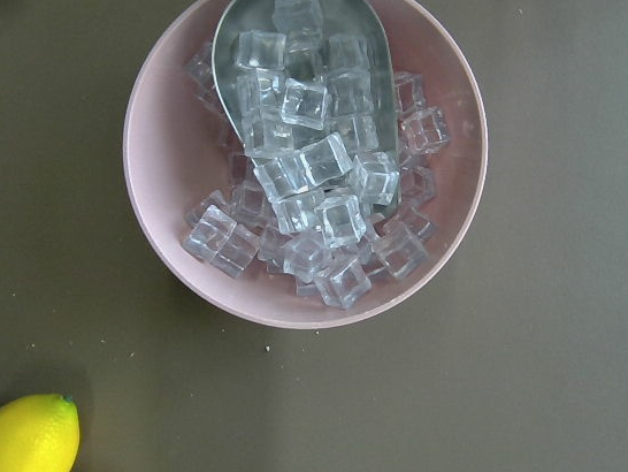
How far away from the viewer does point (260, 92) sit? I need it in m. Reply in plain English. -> The image puts point (260, 92) at a depth of 0.301 m.
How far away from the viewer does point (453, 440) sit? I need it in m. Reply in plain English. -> The image puts point (453, 440) at a depth of 0.380 m.
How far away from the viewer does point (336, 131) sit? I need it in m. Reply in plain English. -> The image puts point (336, 131) at a depth of 0.298 m.
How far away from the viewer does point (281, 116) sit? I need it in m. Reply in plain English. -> The image puts point (281, 116) at a depth of 0.299 m.
